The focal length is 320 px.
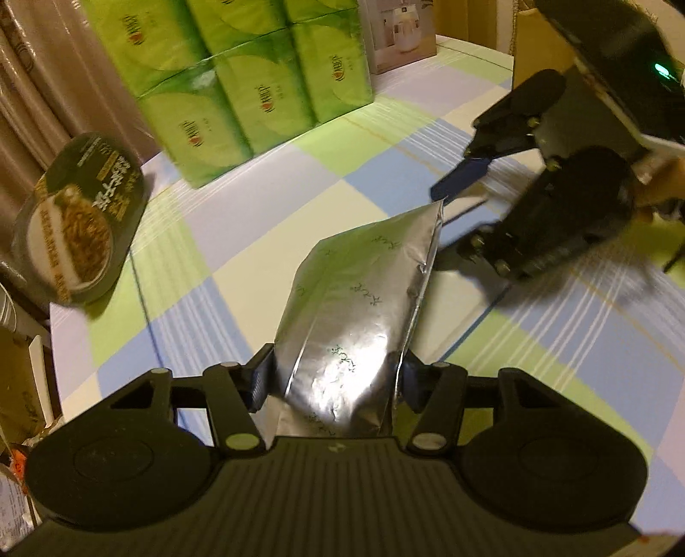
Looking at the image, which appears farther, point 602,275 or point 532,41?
point 532,41

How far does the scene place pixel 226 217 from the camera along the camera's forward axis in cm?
28.8

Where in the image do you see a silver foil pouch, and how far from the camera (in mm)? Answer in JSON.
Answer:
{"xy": [364, 300], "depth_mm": 139}

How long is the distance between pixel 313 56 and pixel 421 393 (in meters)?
0.325

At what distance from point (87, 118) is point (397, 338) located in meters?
1.196

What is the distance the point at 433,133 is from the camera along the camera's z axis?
12.00 inches

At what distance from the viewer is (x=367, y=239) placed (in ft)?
0.512

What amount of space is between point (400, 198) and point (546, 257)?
0.492 ft

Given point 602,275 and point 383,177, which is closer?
point 602,275

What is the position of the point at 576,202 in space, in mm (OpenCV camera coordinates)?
(115, -34, 119)

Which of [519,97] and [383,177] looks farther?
[383,177]

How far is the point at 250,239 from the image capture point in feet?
0.876

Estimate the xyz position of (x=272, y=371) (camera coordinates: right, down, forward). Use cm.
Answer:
(-2.8, 4.2, 13.3)

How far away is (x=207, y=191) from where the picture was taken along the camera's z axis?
0.319m

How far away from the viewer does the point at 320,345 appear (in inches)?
5.28

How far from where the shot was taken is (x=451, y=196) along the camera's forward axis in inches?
9.12

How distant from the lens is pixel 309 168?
1.002 feet

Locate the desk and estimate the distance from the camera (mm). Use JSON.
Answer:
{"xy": [257, 223], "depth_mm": 276}

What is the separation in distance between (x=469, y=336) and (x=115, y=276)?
0.320m
